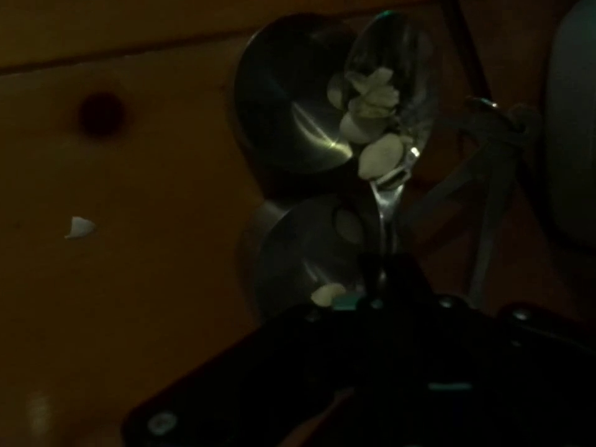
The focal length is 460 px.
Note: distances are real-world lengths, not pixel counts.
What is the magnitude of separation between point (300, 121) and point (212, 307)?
0.314 ft

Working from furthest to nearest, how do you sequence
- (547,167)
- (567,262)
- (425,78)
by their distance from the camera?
(567,262)
(547,167)
(425,78)

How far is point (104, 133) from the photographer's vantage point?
0.602 feet

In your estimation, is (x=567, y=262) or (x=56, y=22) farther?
(x=567, y=262)

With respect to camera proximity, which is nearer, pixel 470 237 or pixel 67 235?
pixel 67 235

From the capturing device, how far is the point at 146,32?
18.0cm

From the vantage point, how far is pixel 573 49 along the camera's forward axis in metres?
0.23

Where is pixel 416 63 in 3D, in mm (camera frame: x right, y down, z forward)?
(42, -57, 162)

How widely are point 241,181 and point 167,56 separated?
0.06m

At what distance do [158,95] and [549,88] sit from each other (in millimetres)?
201

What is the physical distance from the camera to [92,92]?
7.03 inches

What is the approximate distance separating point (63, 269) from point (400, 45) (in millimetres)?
158

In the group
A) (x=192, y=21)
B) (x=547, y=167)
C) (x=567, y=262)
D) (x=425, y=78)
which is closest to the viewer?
(x=425, y=78)

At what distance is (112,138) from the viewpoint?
0.18 m

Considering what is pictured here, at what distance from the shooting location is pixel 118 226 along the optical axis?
0.633 feet

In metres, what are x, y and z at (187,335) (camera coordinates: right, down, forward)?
(-0.052, 0.053, 0.215)

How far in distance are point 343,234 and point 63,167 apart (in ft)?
0.41

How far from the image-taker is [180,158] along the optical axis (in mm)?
196

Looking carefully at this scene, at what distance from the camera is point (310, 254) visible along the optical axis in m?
0.22

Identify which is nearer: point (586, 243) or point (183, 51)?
point (183, 51)

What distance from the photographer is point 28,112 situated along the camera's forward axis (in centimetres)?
17.3

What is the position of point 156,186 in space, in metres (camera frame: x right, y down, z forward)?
(-0.060, -0.016, 0.195)

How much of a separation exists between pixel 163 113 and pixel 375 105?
0.286 ft
